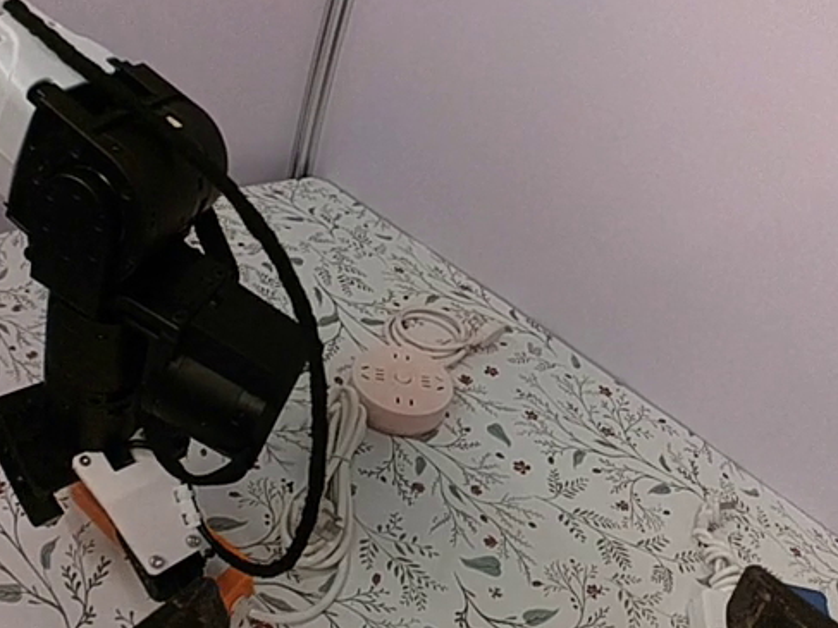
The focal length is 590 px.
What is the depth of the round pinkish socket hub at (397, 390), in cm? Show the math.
Actual size ≈ 9.3 cm
Opposite edges: (358, 390), (453, 390)
Size in pixels = 453 − 358 = 95 px
Distance = focal length × actual size ÷ size in pixels = 590 × 9.3 ÷ 95 = 57.8 cm
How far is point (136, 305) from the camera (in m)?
0.20
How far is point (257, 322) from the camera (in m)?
0.23
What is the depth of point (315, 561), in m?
0.39
